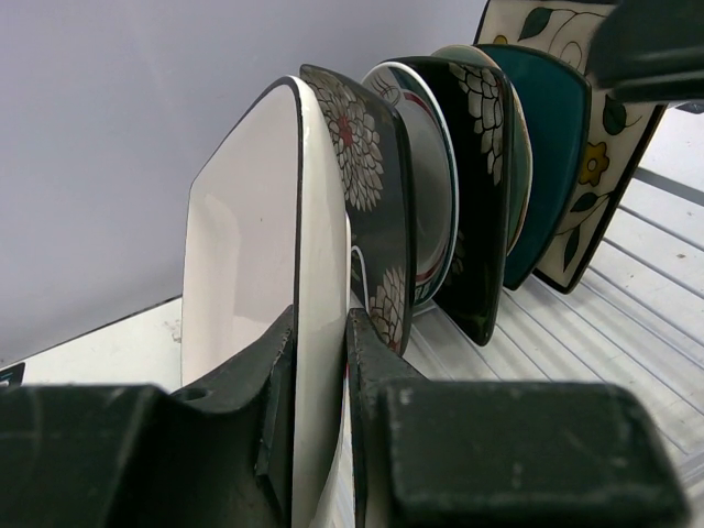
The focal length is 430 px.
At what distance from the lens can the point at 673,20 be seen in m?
0.08

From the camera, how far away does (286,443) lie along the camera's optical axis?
9.0cm

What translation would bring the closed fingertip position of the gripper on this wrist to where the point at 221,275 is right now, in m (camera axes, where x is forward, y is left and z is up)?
(0.082, 0.060, 0.013)

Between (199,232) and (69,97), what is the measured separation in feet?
0.68

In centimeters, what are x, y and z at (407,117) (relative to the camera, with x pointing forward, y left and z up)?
(31.6, -4.7, 11.1)

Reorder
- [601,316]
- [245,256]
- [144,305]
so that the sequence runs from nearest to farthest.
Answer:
[245,256]
[601,316]
[144,305]

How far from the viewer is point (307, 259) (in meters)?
0.10

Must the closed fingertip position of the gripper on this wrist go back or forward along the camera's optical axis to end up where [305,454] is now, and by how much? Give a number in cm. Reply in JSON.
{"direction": "back", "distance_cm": 5.0}

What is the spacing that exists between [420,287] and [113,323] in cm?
31.8

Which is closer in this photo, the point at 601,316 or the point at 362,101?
the point at 362,101

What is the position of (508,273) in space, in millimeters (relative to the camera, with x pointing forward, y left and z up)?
(364, -139, -4)

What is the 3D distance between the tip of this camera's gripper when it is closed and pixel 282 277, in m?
0.04

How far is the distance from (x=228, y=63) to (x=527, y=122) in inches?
10.30

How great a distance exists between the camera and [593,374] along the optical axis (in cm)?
31.8

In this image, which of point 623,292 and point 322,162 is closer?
point 322,162

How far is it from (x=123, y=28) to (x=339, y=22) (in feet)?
0.62

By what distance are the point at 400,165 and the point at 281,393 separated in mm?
185

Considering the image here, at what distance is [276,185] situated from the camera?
0.17 meters

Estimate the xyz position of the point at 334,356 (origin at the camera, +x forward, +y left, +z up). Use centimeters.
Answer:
(11.1, 0.2, -2.3)

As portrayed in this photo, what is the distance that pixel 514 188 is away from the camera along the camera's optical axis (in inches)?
11.99

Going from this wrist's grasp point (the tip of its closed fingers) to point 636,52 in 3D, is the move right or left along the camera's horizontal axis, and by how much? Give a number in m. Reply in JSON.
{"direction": "right", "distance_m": 0.063}

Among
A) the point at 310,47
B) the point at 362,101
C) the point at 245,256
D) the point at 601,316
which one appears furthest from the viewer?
the point at 310,47

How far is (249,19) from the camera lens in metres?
0.37

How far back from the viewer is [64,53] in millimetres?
330

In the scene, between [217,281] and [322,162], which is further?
[217,281]

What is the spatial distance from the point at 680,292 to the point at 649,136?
0.517ft

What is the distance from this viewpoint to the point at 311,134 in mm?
113
